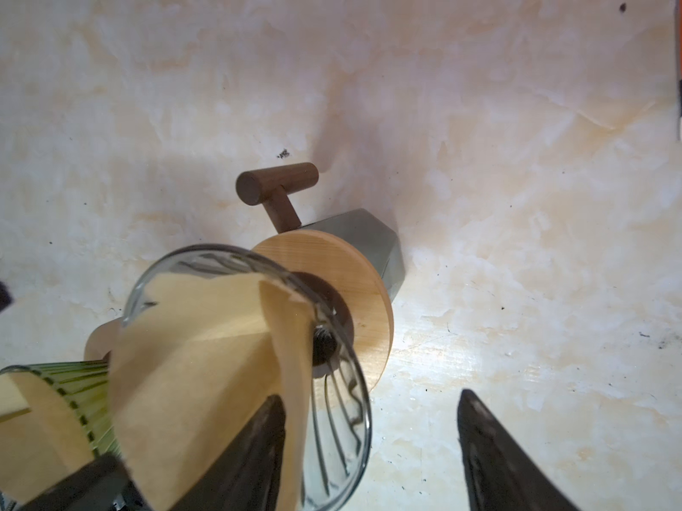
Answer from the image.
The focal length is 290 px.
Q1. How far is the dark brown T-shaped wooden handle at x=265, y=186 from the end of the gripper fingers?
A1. About 13.4 cm from the dark brown T-shaped wooden handle at x=265, y=186.

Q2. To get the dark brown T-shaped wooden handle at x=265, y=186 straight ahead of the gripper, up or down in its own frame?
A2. In the gripper frame, pointing straight at the dark brown T-shaped wooden handle at x=265, y=186 requires the gripper to move up.

